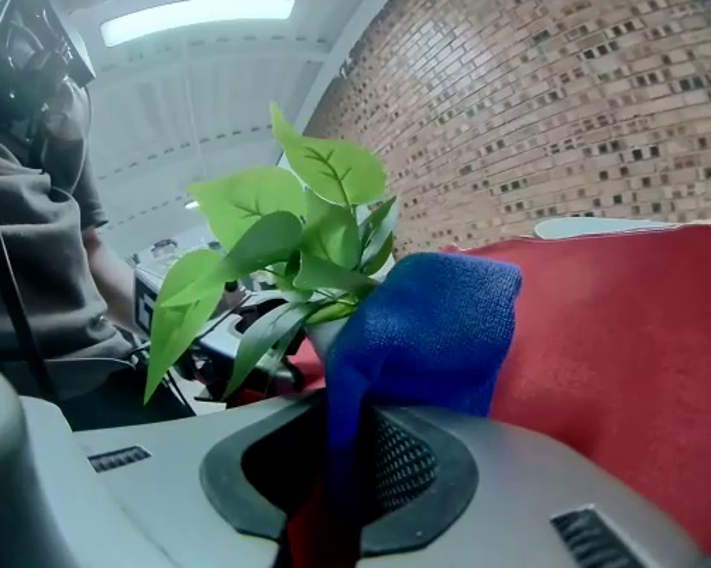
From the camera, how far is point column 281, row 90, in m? 2.30 meters.
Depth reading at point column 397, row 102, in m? 1.46 meters.
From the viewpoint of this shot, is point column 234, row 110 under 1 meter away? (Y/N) N.
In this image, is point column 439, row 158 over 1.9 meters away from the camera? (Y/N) N.
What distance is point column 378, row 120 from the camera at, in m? 1.70 meters.
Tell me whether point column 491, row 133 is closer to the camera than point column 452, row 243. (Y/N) Y.
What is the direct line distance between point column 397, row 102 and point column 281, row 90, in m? 2.04 meters.
